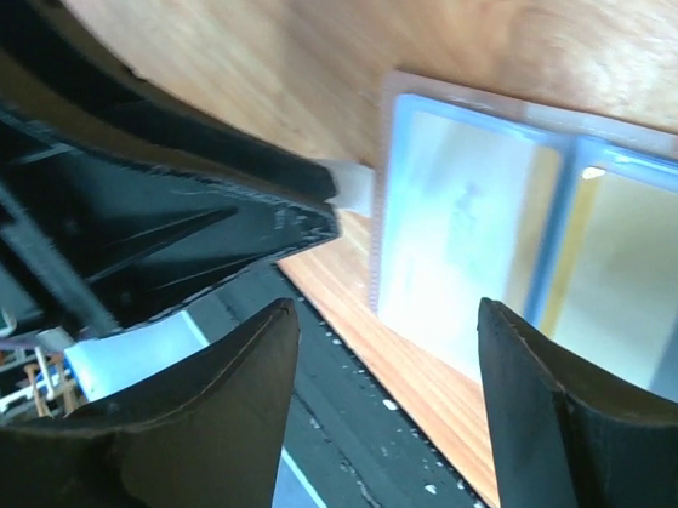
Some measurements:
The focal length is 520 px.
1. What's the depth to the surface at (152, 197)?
16.5 cm.
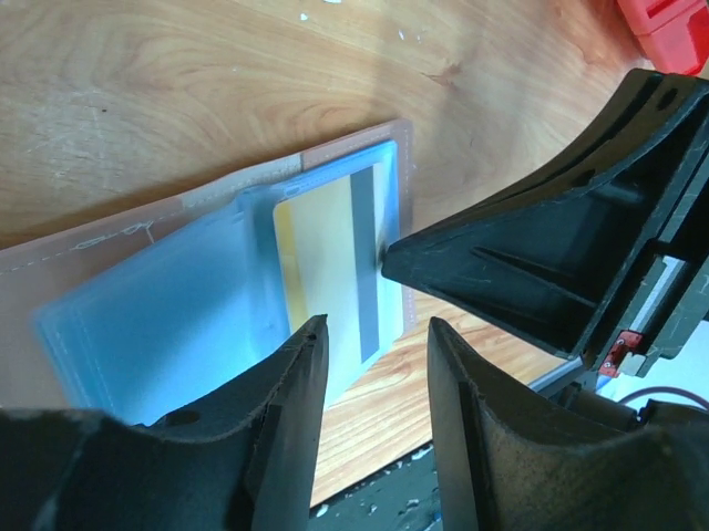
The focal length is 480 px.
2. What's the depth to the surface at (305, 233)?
16.9 cm.
